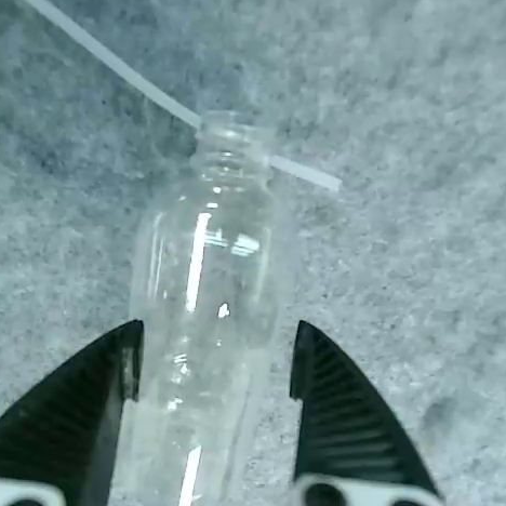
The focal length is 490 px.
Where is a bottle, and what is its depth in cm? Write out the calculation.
Position in the image: (203, 297)
Edge pixels: (131, 304), (276, 315)
Size in pixels = sqrt((276 - 131)**2 + (315 - 304)**2) = 145 px
Physical size ~ 4.5 cm
Distance from the camera = focal length * physical size / size in pixels = 490 * 4.5 / 145 = 15.2 cm
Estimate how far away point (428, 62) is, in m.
0.12
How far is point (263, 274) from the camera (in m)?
0.14
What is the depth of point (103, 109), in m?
0.13
